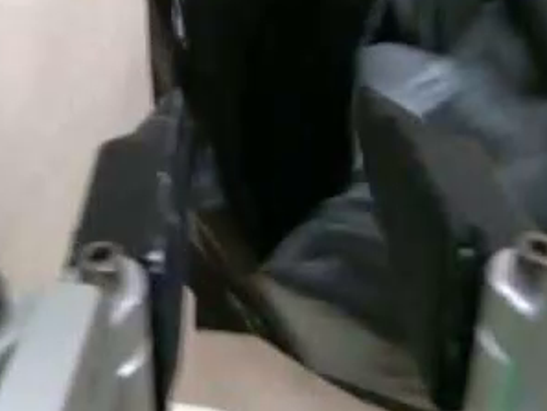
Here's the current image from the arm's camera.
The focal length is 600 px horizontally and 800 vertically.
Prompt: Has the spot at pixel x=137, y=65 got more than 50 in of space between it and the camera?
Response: No.

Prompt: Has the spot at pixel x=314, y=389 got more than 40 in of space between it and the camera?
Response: No.

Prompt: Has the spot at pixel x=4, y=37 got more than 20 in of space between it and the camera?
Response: Yes.

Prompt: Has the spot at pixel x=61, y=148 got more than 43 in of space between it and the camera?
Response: No.

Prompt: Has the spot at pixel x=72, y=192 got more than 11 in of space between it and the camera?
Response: Yes.

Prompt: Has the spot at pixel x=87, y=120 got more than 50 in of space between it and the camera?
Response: No.

